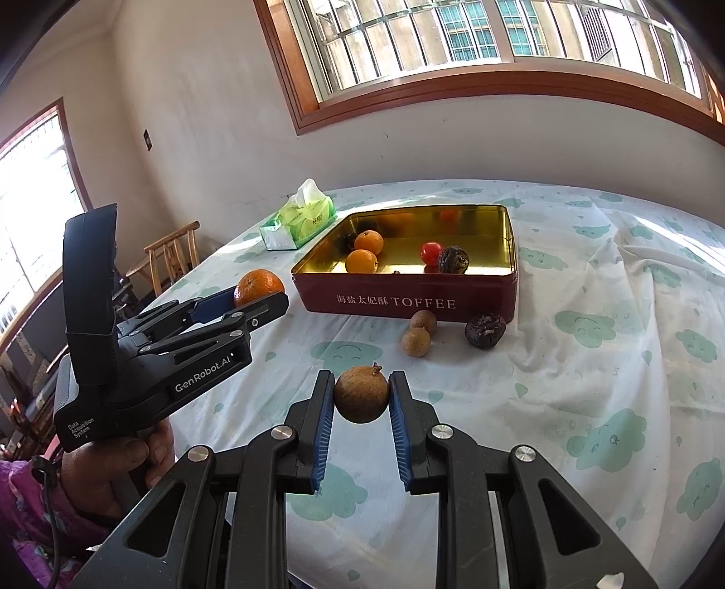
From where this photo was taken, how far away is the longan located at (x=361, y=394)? 10.8 centimeters.
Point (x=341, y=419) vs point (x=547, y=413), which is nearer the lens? Point (x=547, y=413).
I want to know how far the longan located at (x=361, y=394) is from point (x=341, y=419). 10.5 centimeters.
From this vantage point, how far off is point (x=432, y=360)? 22.1 centimeters.
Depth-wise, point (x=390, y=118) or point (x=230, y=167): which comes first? Point (x=390, y=118).
